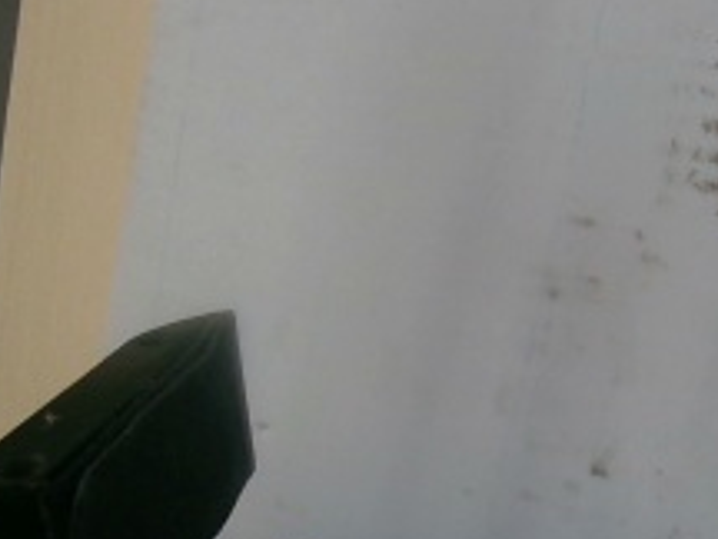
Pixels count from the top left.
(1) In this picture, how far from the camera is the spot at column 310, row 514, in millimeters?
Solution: 337 mm
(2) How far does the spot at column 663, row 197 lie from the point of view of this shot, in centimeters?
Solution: 27.2 cm
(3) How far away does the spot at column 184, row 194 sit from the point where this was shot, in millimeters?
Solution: 358 mm
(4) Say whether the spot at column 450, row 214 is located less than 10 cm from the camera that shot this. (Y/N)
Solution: N
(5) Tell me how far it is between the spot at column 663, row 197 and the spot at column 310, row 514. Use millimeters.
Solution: 211 mm
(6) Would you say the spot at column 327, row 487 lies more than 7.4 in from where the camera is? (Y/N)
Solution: Y
